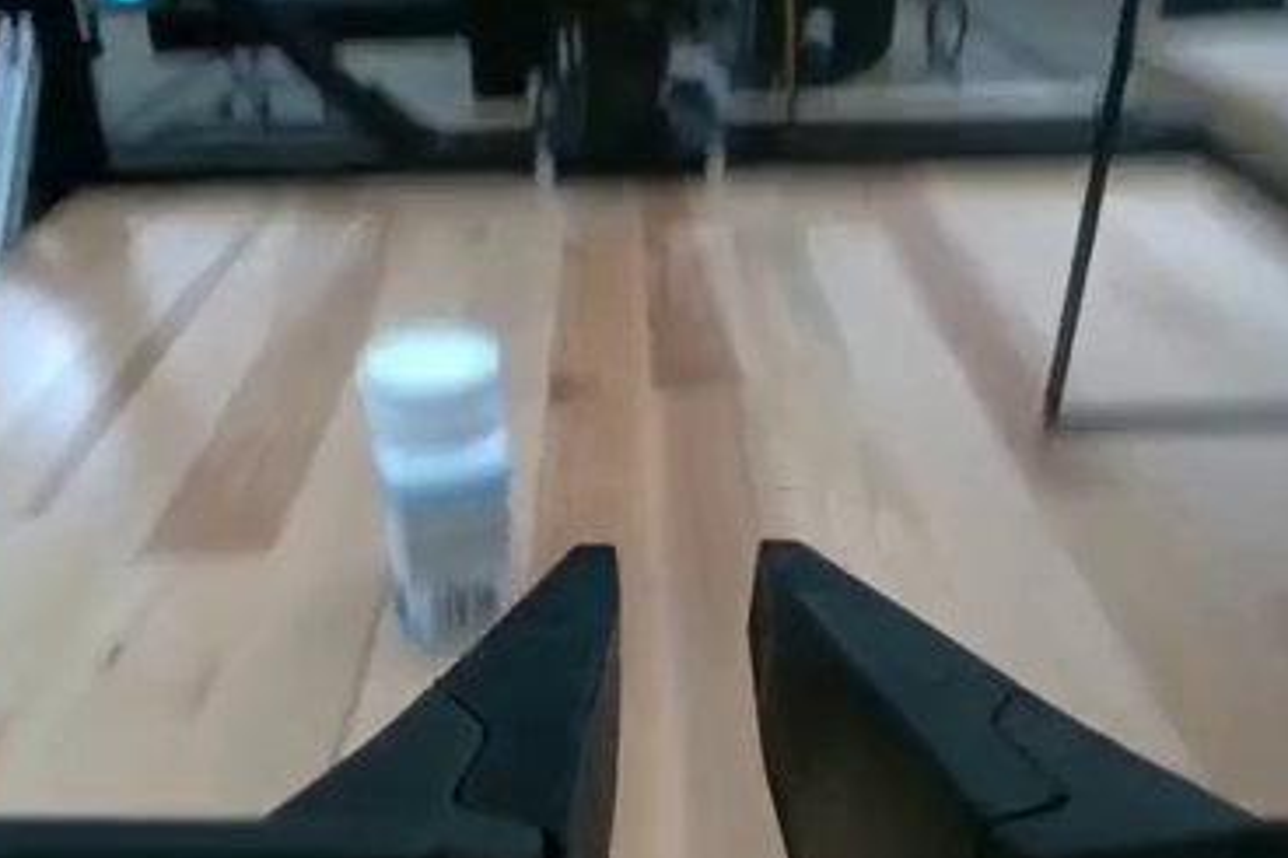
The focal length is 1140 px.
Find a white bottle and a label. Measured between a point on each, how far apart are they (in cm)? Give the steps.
White bottle: at (432, 372), depth: about 30.6 cm
Label: at (446, 530), depth: about 31.4 cm
Gap across the image: about 4.3 cm
Depth gap = 31.4 - 30.6 = 0.8 cm
Distance = sqrt(gap across the image^2 + depth gap^2) = sqrt(4.3^2 + 0.8^2) = 4.4 cm
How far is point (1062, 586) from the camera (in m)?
0.351
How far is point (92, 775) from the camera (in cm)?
29.7
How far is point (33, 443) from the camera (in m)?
0.452
